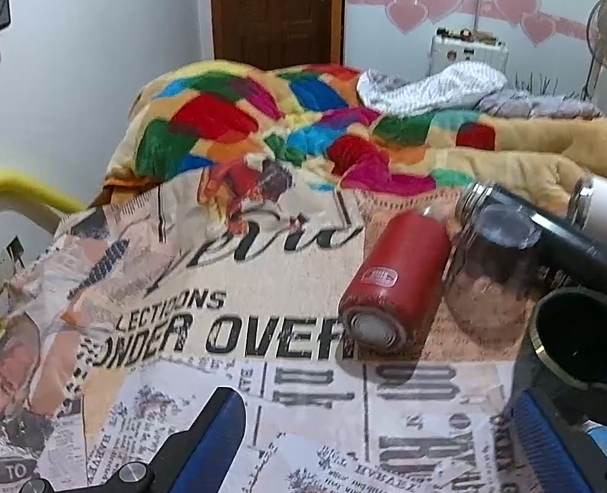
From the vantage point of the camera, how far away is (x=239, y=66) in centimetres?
97.3

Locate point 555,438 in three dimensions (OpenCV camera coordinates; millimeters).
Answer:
(60, 47, 72)

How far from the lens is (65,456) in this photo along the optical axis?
25.6 cm

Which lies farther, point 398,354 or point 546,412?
point 398,354

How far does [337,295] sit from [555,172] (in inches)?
21.02

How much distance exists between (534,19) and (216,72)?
1837 mm

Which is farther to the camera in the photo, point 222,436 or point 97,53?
point 97,53

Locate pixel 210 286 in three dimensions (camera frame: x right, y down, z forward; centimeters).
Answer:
(-8.9, 3.6, 36.2)

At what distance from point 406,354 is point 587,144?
0.635m

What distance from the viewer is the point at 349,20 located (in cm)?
187.2

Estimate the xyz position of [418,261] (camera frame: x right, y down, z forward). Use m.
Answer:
(0.083, 0.010, 0.274)

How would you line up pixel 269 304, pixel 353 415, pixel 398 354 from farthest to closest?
pixel 269 304 > pixel 398 354 > pixel 353 415

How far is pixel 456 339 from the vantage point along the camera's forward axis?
0.919 feet

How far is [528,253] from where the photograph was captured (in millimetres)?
247

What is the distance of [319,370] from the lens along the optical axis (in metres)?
0.276

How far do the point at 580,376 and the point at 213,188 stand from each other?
544 mm

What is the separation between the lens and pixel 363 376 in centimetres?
26.6

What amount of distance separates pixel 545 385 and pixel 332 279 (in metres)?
0.215

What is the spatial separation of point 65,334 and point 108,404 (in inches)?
5.57

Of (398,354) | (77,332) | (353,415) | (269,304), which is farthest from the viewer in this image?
(77,332)

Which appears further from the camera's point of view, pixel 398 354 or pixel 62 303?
pixel 62 303

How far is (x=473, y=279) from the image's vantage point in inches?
10.75

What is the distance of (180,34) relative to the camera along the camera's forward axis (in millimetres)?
2243
